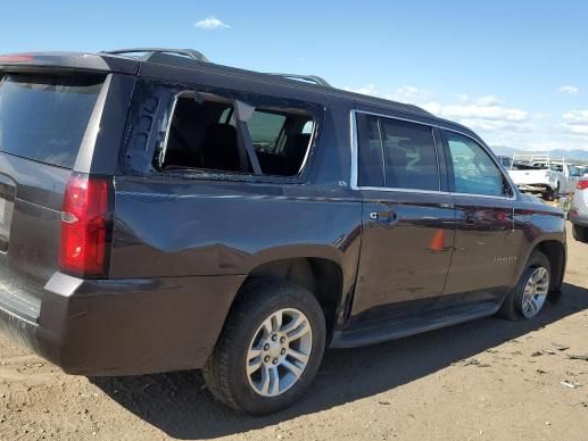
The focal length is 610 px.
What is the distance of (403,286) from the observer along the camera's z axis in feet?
13.8

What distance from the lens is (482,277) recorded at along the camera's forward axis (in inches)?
200

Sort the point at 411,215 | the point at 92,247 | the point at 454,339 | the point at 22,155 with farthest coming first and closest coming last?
the point at 454,339 > the point at 411,215 > the point at 22,155 > the point at 92,247

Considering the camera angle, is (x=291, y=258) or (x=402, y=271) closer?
(x=291, y=258)

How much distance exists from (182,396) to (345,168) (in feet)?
5.58

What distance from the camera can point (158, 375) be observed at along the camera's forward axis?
3.84 m

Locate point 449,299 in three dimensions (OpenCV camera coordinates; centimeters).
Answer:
(123, 63, 481)

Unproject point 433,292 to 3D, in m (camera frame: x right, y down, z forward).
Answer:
(1.05, 0.54, 4.57)

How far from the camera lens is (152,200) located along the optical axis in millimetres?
2760

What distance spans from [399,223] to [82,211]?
2170 millimetres

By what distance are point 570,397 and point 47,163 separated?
146 inches

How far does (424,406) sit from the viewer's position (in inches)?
151

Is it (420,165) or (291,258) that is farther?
(420,165)

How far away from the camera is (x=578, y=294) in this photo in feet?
24.5

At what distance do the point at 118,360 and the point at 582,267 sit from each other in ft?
27.7

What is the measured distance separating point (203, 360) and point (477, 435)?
1.67m

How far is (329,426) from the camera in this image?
342cm

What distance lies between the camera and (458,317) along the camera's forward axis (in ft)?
16.0

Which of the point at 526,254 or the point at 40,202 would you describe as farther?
the point at 526,254

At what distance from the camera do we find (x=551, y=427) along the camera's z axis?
3.71 meters

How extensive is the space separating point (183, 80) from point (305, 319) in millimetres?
1515

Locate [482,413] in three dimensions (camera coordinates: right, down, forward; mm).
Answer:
(1188, 1213, 3807)

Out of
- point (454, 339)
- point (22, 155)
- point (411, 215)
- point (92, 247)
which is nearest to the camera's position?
point (92, 247)
